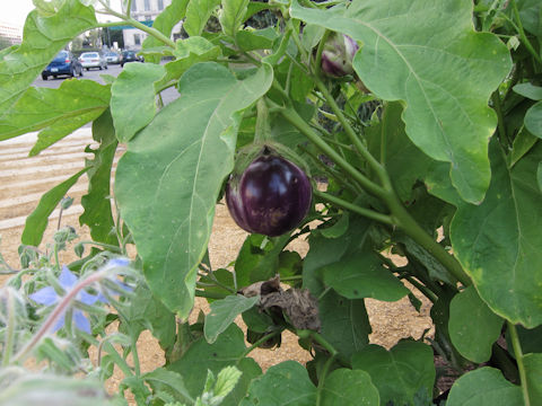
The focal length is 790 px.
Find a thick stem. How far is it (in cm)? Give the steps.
Location: (355, 208)
Endpoints: (313, 192), (392, 222)
Span in the image = sqrt((392 - 313)^2 + (222 - 192)^2) = 85 px
Actual span ≈ 9.0 cm
Depth = focal length * actual span / span in the image = 790 * 9.0 / 85 = 83.6 cm
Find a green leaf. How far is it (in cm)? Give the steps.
Location: (183, 176)
Endpoints: (151, 289), (215, 63)
Span in the image = sqrt((215 - 151)^2 + (289 - 63)^2) = 235 px
Actual span ≈ 20.0 cm
Depth = focal length * actual span / span in the image = 790 * 20.0 / 235 = 67.2 cm
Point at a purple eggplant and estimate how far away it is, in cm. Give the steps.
Location: (269, 195)
Endpoints: (232, 215), (306, 175)
Span in the image = sqrt((306 - 232)^2 + (215 - 175)^2) = 84 px
Actual span ≈ 8.2 cm
Depth = focal length * actual span / span in the image = 790 * 8.2 / 84 = 77.1 cm
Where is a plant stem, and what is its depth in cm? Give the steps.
Location: (331, 151)
Endpoints: (282, 108), (381, 196)
Span in the image = sqrt((381 - 282)^2 + (196 - 108)^2) = 132 px
Actual span ≈ 13.0 cm
Depth = focal length * actual span / span in the image = 790 * 13.0 / 132 = 77.8 cm
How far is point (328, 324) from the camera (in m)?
0.95
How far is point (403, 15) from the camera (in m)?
0.72
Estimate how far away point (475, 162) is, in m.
0.67
